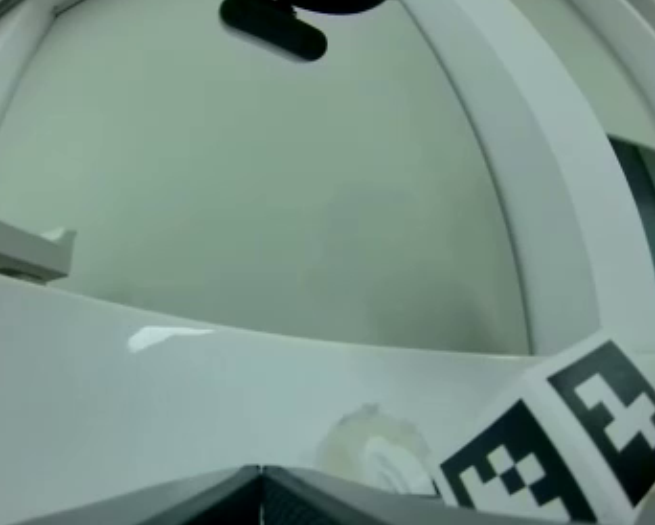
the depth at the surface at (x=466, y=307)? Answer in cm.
50.8 cm
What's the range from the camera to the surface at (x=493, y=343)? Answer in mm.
493 mm
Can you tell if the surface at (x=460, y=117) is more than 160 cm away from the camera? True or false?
false
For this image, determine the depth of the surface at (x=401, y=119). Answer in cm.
61.8 cm
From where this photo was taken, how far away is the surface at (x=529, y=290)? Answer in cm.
50.8 cm
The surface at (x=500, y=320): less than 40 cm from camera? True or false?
false
